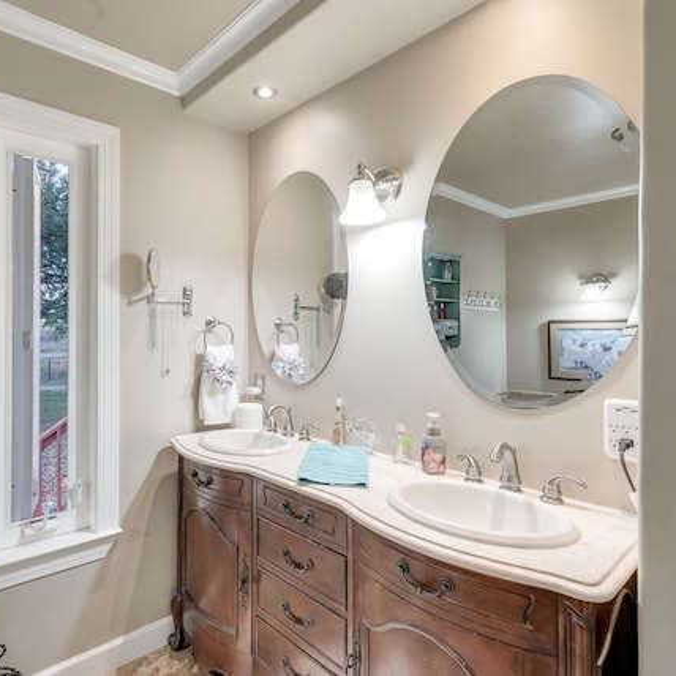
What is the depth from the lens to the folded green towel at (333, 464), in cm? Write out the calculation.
Edge pixels: (298, 466), (369, 471)
Actual size parallel to the image plane ≈ 25.3 cm
Apparent size = √((369 − 298)² + (471 − 466)²) = 71 px
Focal length ≈ 430 px
Depth = focal length × actual size / apparent size = 430 × 25.3 / 71 = 153.2 cm
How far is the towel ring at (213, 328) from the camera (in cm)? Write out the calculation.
Edge pixels: (203, 334), (235, 334)
Actual size parallel to the image plane ≈ 16.9 cm
Apparent size = 235 − 203 = 32 px
Depth = focal length × actual size / apparent size = 430 × 16.9 / 32 = 227.1 cm
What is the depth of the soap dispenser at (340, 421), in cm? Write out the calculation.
Edge pixels: (339, 397), (339, 445)
Actual size parallel to the image plane ≈ 21.1 cm
Apparent size = 445 − 397 = 48 px
Depth = focal length × actual size / apparent size = 430 × 21.1 / 48 = 189.0 cm
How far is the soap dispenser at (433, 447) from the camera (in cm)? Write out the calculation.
Edge pixels: (433, 412), (433, 475)
Actual size parallel to the image plane ≈ 22.1 cm
Apparent size = 475 − 412 = 63 px
Depth = focal length × actual size / apparent size = 430 × 22.1 / 63 = 150.8 cm
